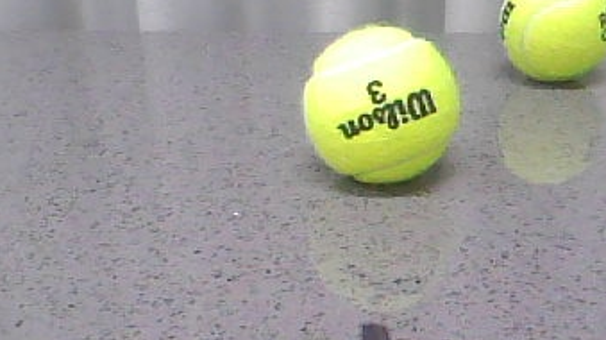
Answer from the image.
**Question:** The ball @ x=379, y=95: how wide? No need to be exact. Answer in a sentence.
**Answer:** To grasp the ball @ x=379, y=95, the gripper must open about 66 mm.

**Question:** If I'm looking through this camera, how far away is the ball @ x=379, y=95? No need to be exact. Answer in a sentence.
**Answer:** The z-distance from the camera to the ball @ x=379, y=95 is 357 mm.

